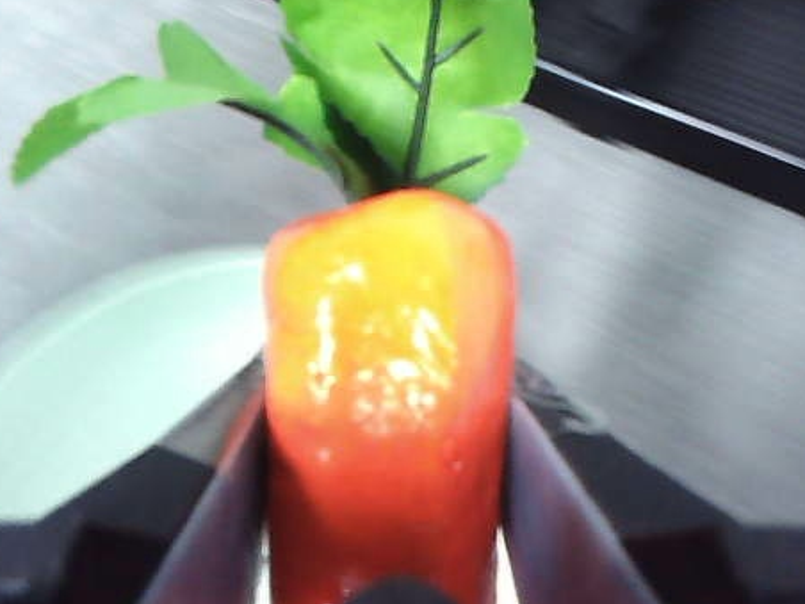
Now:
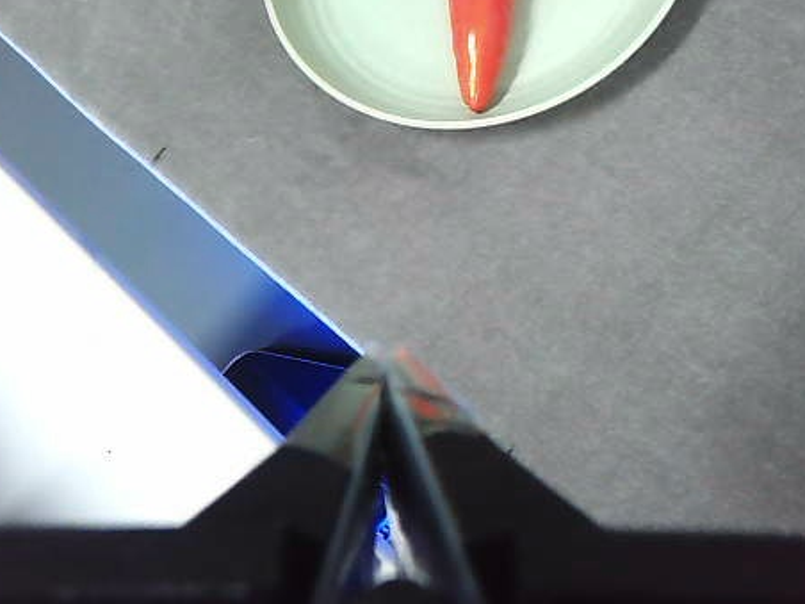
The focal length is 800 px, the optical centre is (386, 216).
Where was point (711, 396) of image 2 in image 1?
out of view
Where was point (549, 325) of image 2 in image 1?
out of view
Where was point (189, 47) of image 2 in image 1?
out of view
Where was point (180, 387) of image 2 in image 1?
out of view
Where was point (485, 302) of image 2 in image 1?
out of view
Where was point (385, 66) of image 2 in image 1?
out of view
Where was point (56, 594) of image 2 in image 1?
on the gripper
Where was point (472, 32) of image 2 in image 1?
out of view
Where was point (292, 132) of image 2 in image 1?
out of view
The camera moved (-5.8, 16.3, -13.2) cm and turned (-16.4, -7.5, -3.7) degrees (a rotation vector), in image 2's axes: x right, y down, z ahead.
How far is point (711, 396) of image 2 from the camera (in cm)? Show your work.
Match in image 1: out of view, so can't triangulate
Estimated depth ~ 30.8 cm
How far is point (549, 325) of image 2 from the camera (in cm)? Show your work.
Match in image 1: out of view, so can't triangulate
Estimated depth ~ 33.0 cm
